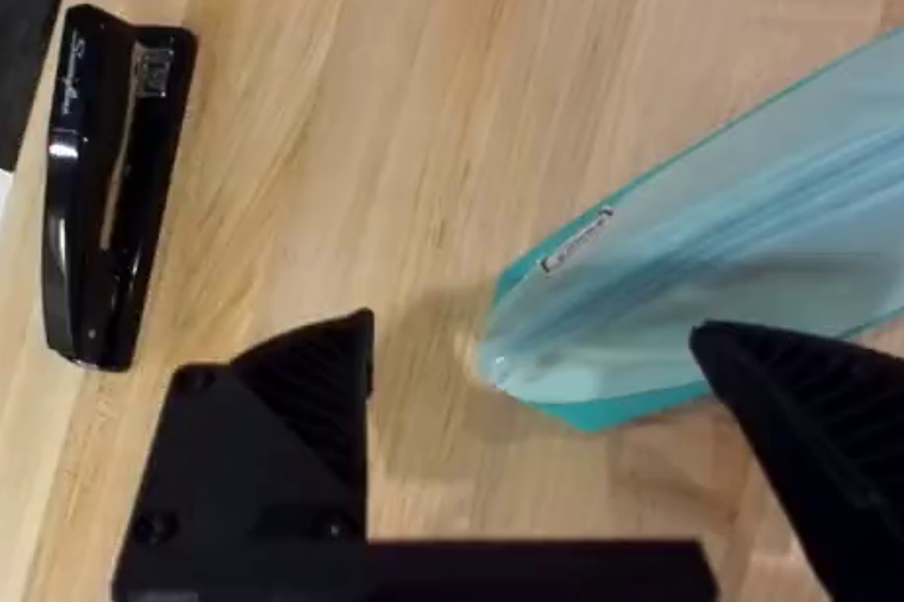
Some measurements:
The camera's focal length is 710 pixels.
<question>Tell me the width of the black stapler located at (124, 71) in the real world.</question>
<answer>about 61 millimetres</answer>
<question>How long is the black stapler located at (124, 71)?</question>
<answer>about 166 millimetres</answer>
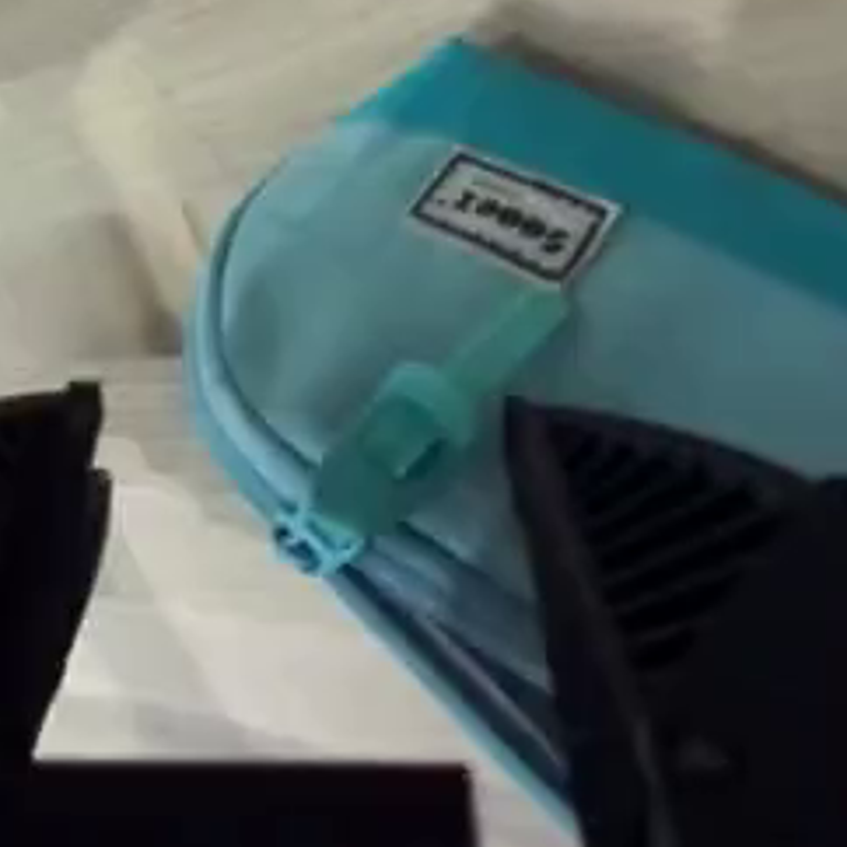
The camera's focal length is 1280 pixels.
<question>How long is the small label located at (488, 204)?</question>
<answer>about 33 millimetres</answer>
